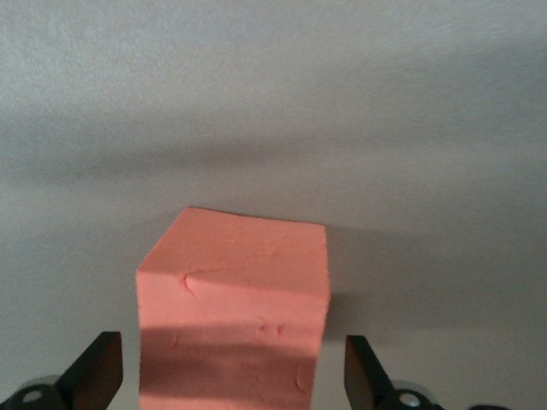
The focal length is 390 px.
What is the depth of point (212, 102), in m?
0.153
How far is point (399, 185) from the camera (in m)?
0.157
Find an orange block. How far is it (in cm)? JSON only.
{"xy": [233, 287], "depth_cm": 11.4}
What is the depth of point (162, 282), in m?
0.116
